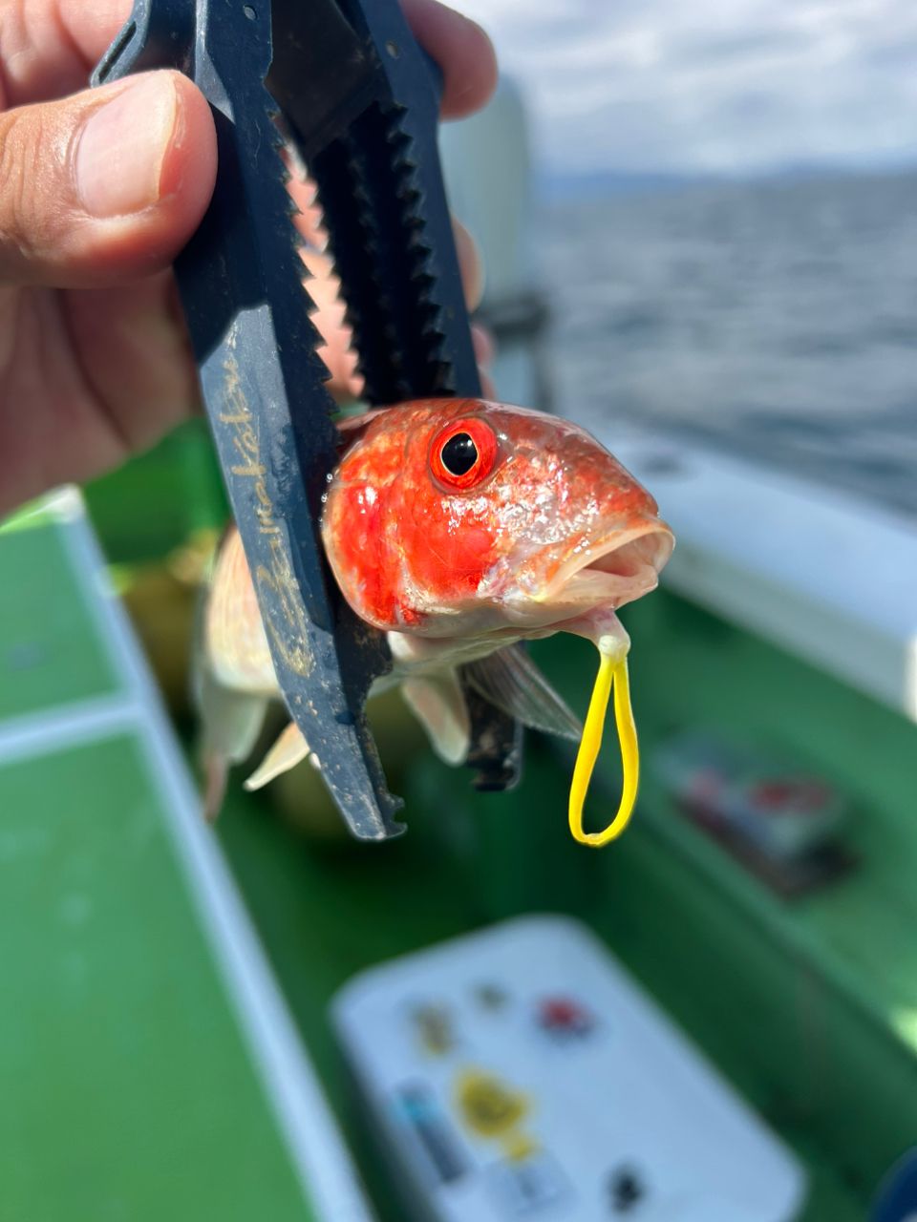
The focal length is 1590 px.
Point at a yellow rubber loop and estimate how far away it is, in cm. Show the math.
Pixel: (592, 751)
Edges: (594, 847), (616, 662)
Size in pixels = sqrt((616 - 594)^2 + (847 - 662)^2) = 186 px
Physical size: about 2.2 cm
Depth = focal length * physical size / size in pixels = 1590 * 2.2 / 186 = 18.8 cm
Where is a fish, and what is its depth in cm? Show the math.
Pixel: (457, 581)
Edges: (196, 684), (654, 501)
Size in pixels = sqrt((654 - 196)^2 + (684 - 501)^2) = 493 px
Physical size: about 6.1 cm
Depth = focal length * physical size / size in pixels = 1590 * 6.1 / 493 = 19.7 cm
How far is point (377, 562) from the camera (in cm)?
20.4
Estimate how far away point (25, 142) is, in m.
0.223
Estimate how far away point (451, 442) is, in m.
0.196
